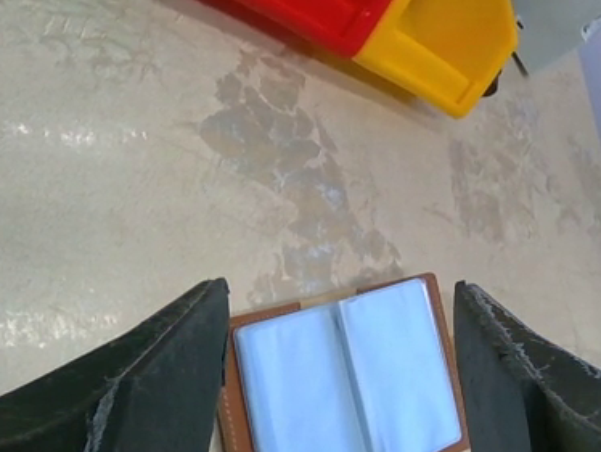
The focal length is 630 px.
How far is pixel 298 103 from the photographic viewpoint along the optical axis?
35.6 centimetres

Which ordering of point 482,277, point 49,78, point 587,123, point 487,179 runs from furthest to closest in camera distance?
point 587,123
point 487,179
point 482,277
point 49,78

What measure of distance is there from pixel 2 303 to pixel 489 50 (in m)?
0.333

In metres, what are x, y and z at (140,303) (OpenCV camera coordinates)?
(-0.063, 0.030, 0.261)

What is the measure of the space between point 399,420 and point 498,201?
24.4cm

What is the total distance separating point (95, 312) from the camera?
0.247 meters

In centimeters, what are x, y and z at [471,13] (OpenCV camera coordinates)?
(12.3, -15.2, 43.1)

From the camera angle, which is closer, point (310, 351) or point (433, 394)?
point (310, 351)

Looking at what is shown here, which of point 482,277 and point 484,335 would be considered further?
point 482,277

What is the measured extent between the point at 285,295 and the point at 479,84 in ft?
0.699

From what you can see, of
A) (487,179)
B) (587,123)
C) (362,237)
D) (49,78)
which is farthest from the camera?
(587,123)

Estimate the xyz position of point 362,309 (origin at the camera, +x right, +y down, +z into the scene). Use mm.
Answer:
(34, 44, 336)

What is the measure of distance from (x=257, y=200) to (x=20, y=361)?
132 millimetres

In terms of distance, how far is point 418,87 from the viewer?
39.5 centimetres

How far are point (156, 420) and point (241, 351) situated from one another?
182 mm

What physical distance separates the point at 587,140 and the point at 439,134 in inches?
14.00

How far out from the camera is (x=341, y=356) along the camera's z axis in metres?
0.324

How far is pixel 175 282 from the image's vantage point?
0.274 m

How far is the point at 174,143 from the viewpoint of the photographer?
0.949ft

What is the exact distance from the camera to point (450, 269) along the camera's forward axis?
1.413 feet

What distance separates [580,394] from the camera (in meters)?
0.079

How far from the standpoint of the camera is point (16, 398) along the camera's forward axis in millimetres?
87

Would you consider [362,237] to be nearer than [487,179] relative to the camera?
Yes
